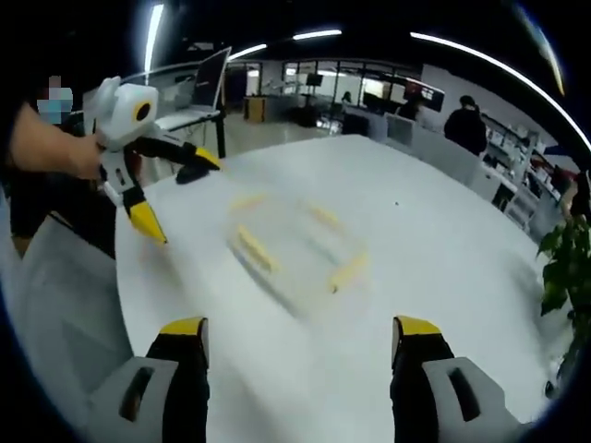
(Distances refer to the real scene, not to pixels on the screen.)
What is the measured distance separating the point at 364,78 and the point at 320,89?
1.161 meters

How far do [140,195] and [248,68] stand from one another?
5.672 metres

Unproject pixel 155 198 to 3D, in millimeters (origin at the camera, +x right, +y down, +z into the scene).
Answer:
(-360, -71, 395)

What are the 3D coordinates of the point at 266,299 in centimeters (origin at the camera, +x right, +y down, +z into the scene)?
(-4.1, 9.3, 23.7)

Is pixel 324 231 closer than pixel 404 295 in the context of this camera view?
No

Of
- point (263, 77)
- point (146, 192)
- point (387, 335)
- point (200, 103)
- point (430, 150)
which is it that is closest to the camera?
point (387, 335)

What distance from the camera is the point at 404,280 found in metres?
0.272

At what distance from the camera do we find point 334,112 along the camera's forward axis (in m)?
4.259

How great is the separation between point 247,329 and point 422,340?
0.193 metres

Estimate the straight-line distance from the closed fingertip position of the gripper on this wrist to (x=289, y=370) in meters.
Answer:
0.110

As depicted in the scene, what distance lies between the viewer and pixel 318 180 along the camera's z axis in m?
0.503

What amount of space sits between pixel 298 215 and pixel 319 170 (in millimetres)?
237

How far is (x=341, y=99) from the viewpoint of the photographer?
4040 mm

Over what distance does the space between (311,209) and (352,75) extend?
16.703ft

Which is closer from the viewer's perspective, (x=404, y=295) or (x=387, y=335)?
(x=387, y=335)

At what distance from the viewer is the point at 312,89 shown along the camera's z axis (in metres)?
4.113

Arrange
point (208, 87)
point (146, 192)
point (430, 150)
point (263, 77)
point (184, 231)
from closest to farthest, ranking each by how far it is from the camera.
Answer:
point (184, 231) < point (146, 192) < point (208, 87) < point (430, 150) < point (263, 77)

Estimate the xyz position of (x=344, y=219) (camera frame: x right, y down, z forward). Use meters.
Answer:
(0.093, -0.015, 0.381)

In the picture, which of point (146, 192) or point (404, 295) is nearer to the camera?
point (404, 295)

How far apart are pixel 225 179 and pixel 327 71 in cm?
517.2

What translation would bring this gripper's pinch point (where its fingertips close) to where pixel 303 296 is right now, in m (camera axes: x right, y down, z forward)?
(-0.004, 0.036, 0.118)

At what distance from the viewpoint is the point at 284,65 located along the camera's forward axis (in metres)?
3.929

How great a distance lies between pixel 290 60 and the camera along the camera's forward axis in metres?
3.828

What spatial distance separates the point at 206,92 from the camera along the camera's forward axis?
53.2 centimetres

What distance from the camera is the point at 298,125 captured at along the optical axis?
443.5cm

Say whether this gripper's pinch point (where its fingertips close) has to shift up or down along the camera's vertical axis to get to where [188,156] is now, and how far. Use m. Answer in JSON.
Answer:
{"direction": "up", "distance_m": 0.154}

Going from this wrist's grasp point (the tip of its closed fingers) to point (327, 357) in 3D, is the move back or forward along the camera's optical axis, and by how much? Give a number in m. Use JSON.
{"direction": "forward", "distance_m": 0.055}
